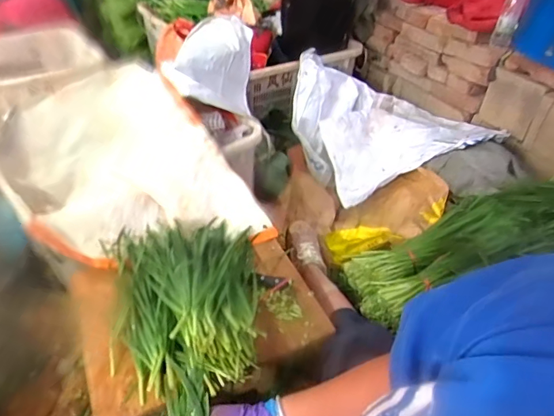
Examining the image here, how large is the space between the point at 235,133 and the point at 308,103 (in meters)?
0.498

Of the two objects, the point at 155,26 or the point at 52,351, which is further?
the point at 155,26

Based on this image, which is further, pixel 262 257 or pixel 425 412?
pixel 262 257

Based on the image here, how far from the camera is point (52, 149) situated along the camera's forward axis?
55.90 inches

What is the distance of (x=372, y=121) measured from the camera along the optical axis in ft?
5.459

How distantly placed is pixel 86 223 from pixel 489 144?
1253mm

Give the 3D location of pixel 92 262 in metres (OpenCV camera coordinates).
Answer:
(-0.404, 0.119, 0.984)

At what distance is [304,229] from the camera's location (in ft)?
4.222

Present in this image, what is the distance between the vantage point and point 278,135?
1.685m

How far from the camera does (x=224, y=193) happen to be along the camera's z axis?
1093mm

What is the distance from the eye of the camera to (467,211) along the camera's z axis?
3.644ft

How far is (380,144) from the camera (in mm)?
1597

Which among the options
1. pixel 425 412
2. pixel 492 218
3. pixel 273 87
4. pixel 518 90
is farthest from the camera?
pixel 273 87

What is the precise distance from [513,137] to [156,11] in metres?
1.652

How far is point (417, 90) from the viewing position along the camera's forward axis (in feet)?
6.001

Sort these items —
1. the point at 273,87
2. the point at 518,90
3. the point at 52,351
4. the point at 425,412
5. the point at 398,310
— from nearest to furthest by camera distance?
the point at 425,412
the point at 398,310
the point at 52,351
the point at 518,90
the point at 273,87

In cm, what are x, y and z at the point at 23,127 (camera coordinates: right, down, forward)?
(-75.6, -24.2, 134.1)

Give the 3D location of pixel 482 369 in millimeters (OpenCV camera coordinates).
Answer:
(121, 95, 264)

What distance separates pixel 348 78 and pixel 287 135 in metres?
0.318

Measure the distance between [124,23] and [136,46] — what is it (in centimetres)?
12.0

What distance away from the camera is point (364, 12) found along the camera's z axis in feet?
6.154

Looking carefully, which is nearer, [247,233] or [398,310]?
[398,310]

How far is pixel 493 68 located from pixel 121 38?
162.7 centimetres
